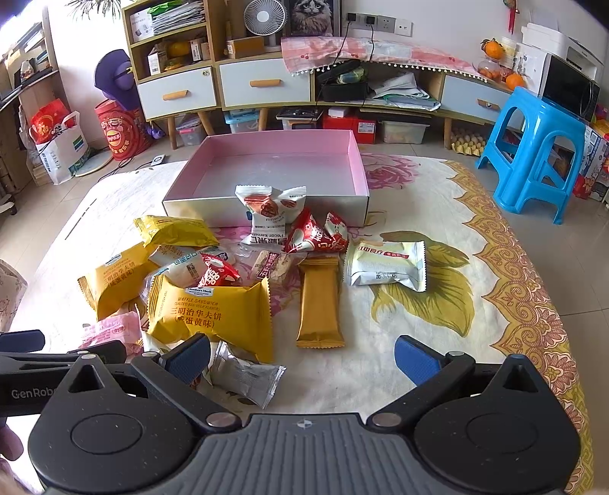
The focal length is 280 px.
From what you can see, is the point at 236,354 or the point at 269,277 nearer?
the point at 236,354

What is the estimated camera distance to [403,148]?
1.13 m

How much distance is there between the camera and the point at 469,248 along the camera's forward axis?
0.31m

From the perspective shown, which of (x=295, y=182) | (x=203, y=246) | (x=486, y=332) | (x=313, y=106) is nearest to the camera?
(x=486, y=332)

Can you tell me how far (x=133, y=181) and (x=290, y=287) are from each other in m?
0.39

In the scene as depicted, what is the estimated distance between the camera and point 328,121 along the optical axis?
1080 mm

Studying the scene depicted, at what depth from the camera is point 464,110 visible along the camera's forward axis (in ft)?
3.12

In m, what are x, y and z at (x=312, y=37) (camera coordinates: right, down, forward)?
(0.025, -0.959, 0.881)

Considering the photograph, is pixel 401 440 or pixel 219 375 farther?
pixel 219 375

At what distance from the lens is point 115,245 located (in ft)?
1.11

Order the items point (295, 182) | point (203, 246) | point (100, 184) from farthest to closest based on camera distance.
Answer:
point (100, 184)
point (295, 182)
point (203, 246)

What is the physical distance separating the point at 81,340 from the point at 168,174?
1.102 ft

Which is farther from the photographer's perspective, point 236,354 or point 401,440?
point 236,354

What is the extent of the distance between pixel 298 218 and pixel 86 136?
1.84m

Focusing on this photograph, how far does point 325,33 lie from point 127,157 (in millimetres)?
1169

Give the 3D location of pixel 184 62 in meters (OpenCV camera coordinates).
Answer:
(-0.548, -0.926, 0.927)

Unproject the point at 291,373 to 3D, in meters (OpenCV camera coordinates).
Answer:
(-0.012, 0.087, 0.224)

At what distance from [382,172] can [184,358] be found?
0.41 m

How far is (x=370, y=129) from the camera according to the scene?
1.09m

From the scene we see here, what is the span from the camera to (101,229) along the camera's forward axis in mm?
364

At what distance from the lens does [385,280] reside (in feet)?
0.90

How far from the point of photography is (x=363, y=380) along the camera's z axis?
8.62 inches

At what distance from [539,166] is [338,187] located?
93.8cm
